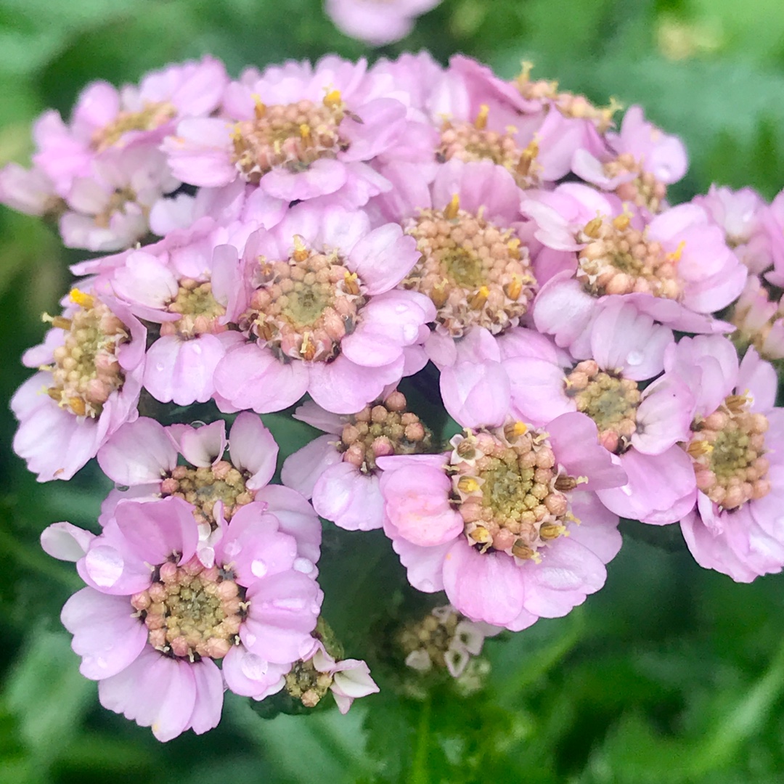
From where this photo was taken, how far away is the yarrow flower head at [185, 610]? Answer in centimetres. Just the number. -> 6.5
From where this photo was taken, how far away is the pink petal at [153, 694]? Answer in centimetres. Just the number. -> 6.4
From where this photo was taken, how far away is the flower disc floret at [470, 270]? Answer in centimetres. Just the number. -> 7.1
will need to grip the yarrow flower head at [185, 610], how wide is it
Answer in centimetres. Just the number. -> 1.3
